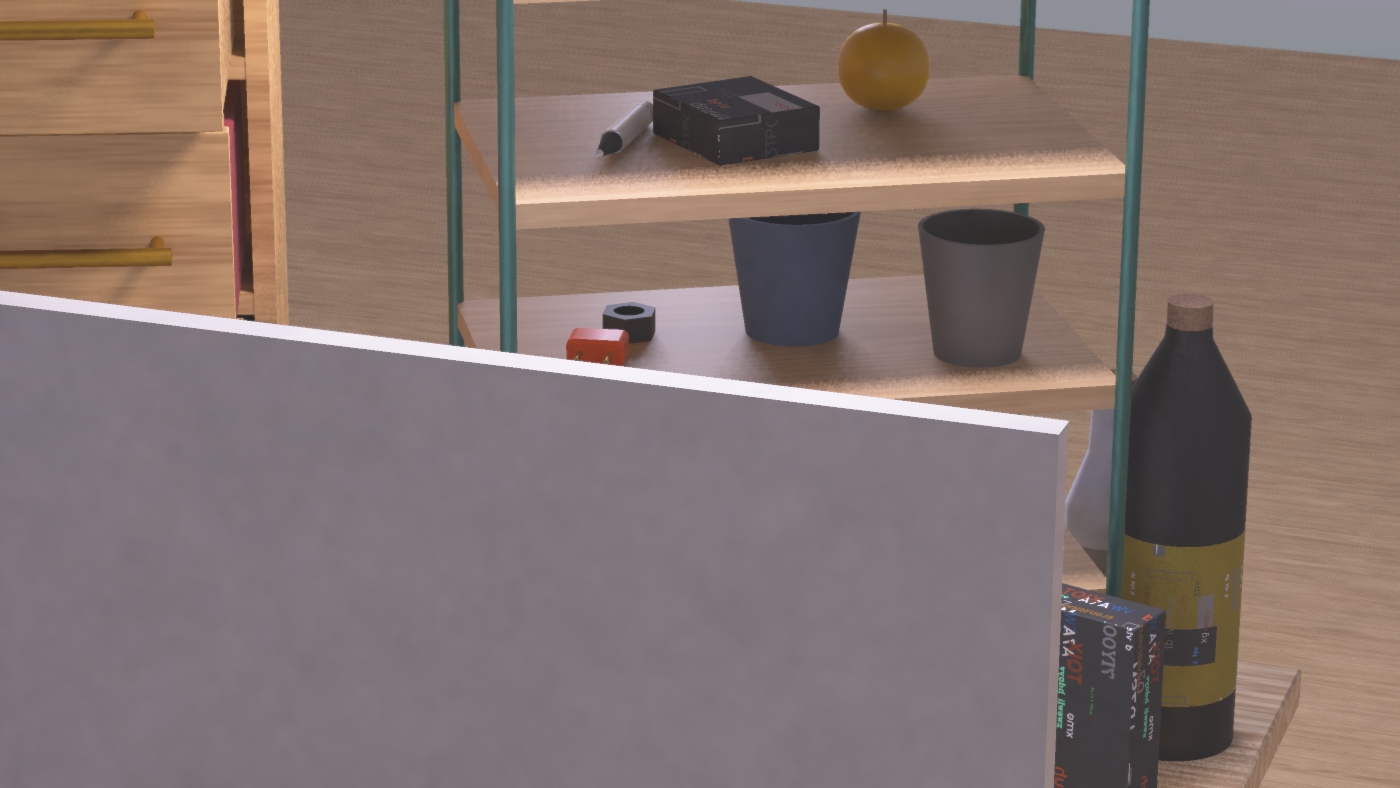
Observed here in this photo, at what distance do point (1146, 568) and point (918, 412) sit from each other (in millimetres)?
703

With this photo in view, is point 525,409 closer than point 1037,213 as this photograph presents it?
Yes

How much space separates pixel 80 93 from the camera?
86.00 inches

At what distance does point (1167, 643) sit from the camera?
249.9 centimetres

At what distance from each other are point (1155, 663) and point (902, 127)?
379 mm

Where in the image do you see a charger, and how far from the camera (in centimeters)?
[598,346], 238.2 centimeters

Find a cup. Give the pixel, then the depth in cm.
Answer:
[979,283], 236.5 cm

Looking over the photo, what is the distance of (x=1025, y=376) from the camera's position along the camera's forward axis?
2.377 m

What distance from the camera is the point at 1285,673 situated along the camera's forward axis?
2665 millimetres

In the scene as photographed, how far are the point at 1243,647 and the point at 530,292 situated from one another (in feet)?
5.098

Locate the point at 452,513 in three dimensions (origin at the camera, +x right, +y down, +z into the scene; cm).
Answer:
(-12.6, 6.1, 191.6)

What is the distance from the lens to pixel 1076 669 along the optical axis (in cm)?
233.7

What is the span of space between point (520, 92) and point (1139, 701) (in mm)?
4338

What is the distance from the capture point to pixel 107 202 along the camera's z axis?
2272 millimetres

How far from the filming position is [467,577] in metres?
1.925

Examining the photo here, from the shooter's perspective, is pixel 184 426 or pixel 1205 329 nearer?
pixel 184 426

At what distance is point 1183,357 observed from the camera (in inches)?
96.71

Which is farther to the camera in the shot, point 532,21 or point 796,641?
point 532,21

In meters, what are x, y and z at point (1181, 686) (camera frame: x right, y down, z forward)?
(0.321, 0.195, 2.508)
